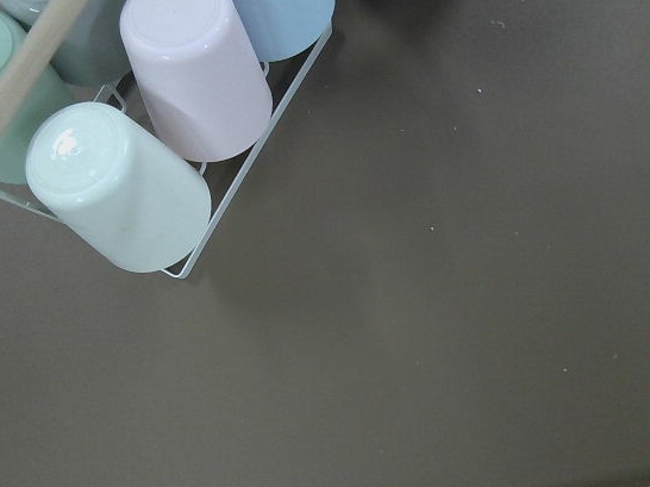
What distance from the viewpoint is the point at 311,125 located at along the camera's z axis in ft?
1.394

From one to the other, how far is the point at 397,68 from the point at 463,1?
0.074 m

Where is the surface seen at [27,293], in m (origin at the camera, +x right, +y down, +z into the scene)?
(-0.227, 0.038, 0.417)

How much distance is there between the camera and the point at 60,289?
1.364 ft

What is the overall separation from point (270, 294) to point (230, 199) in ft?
0.258

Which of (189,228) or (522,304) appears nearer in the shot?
(189,228)

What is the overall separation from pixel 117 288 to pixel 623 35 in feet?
1.394

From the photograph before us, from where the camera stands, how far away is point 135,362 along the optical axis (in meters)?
0.405

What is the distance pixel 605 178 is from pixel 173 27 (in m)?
0.314

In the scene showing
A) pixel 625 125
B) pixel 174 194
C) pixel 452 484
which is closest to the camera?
pixel 174 194

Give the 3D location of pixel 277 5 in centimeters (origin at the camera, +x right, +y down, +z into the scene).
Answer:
(-2.6, -13.2, 30.9)

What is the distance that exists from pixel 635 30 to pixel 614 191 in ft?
0.411

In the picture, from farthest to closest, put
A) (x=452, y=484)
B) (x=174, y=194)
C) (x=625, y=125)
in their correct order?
1. (x=625, y=125)
2. (x=452, y=484)
3. (x=174, y=194)

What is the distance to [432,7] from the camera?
43.4cm

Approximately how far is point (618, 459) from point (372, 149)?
27.6 cm

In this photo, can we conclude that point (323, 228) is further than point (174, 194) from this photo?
Yes

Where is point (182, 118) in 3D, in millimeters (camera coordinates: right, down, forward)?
(-78, -68, 301)

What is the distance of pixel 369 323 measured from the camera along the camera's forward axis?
40.0 centimetres

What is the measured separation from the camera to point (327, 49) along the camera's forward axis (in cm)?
43.3

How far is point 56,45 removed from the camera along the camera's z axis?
26.4cm

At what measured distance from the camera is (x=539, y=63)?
423mm

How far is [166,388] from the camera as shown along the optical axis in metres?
0.401

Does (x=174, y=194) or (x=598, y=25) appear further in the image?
(x=598, y=25)
